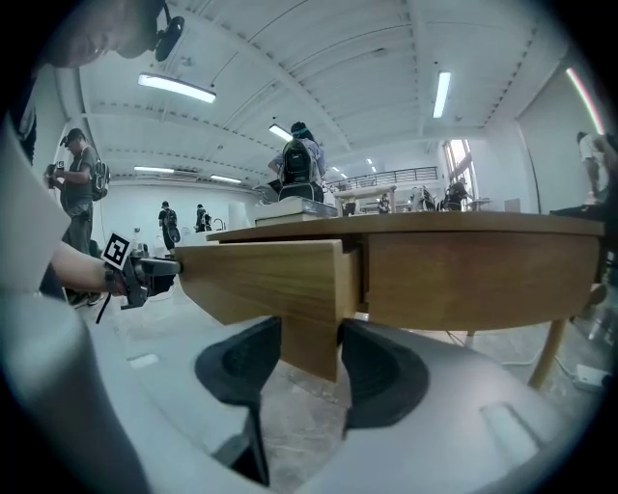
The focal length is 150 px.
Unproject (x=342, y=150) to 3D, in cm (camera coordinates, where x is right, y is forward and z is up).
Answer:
(96.1, 384.0, 282.2)

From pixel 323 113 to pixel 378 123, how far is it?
1.426 metres

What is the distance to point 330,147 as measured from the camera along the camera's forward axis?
384.0 centimetres

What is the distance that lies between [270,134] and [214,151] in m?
1.745

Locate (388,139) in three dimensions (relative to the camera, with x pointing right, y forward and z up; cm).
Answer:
(210.7, 311.1, 285.2)

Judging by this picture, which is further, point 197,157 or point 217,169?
point 217,169

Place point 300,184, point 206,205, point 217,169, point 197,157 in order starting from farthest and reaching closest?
point 206,205, point 217,169, point 197,157, point 300,184

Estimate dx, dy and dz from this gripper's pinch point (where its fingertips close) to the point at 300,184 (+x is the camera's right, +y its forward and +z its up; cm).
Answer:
(-7.3, 109.0, 57.7)

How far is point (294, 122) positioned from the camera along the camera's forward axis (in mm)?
2678

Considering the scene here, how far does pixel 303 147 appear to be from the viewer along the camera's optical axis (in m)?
1.116

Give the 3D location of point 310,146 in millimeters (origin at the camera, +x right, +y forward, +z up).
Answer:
(4, 1206, 930)

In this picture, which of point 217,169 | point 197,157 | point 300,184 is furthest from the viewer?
point 217,169

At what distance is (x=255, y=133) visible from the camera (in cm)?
291.7

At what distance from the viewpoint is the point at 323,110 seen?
233.0 cm

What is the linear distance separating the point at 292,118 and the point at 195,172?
3.756 meters

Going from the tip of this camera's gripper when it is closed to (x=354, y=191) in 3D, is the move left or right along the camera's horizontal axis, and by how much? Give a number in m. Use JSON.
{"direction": "right", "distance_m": 0.309}

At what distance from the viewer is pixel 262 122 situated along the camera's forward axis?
2.535 metres

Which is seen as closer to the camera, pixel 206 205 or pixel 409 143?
pixel 409 143

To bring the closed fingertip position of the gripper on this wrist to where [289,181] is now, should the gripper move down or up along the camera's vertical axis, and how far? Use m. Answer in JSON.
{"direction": "up", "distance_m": 0.638}

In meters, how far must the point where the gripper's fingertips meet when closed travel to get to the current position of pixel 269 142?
4.484

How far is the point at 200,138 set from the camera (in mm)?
2537

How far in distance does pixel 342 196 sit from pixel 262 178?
558.5cm

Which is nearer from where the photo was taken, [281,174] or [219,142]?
[281,174]

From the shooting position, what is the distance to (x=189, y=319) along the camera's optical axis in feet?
2.285

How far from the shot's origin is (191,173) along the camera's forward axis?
12.382ft

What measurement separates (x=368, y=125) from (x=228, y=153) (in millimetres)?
3899

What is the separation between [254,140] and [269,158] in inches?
42.20
